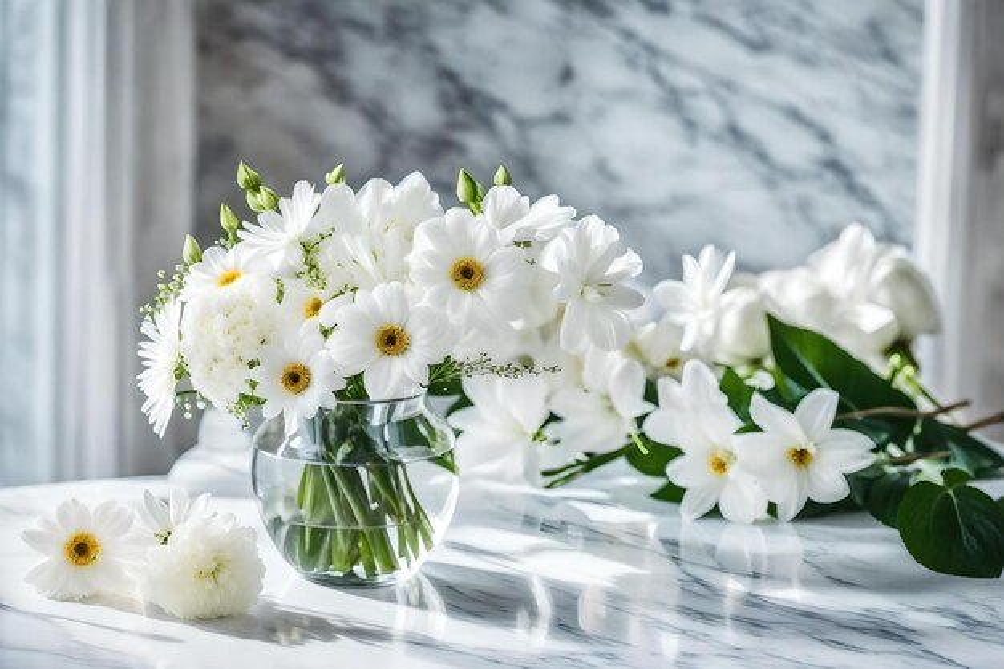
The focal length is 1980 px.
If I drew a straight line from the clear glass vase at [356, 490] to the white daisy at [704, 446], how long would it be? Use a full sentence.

The real-world distance between the clear glass vase at [356, 490] and the white daisy at [704, 446] is approximately 25 centimeters.

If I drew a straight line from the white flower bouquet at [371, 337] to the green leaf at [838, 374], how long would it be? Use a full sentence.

The real-world distance between the white flower bouquet at [371, 337] and the green leaf at [838, 374] is approximately 41 centimeters.

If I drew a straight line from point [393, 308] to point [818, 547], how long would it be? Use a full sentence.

The real-world distance between point [393, 308] and point [818, 547] is approximately 34 centimeters.

